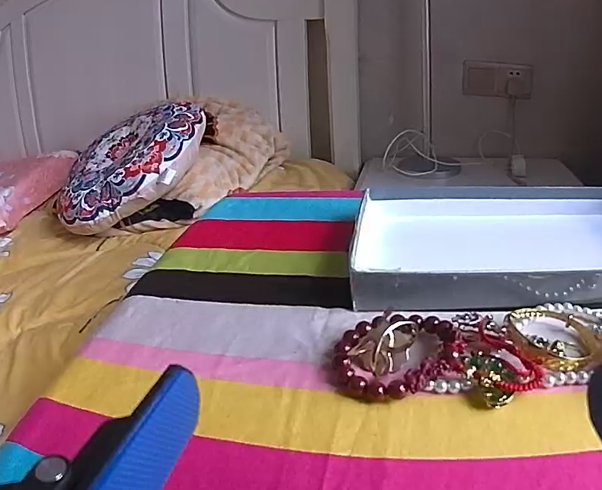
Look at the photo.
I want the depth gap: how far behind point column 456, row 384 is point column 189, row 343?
Roughly 8.0 cm.
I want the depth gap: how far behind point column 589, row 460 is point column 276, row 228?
Roughly 29.7 cm.
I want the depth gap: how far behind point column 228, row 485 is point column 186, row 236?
Roughly 27.7 cm.
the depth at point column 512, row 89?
Looks like 101.6 cm.
